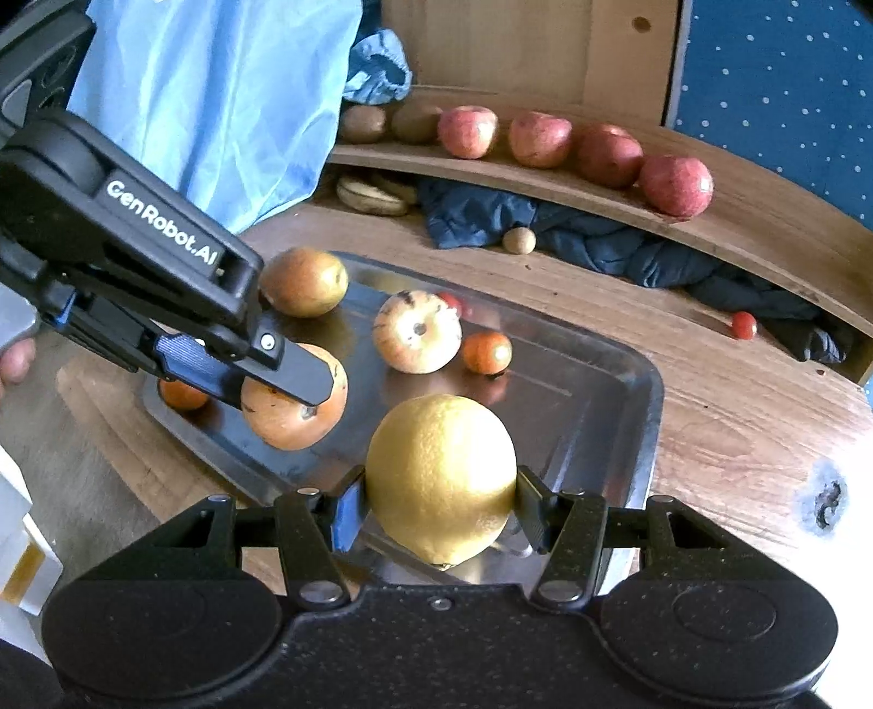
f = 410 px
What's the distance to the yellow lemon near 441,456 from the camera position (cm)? Roughly 11.6 cm from the viewpoint.
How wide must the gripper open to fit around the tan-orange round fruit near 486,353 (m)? Close to 0.030 m.
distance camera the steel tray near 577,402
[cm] It's 23.9 cm away.
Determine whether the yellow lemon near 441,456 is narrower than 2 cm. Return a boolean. false
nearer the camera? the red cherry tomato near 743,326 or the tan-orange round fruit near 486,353 I'd say the tan-orange round fruit.
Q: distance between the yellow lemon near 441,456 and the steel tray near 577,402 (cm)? Roughly 14.8 cm in a straight line.
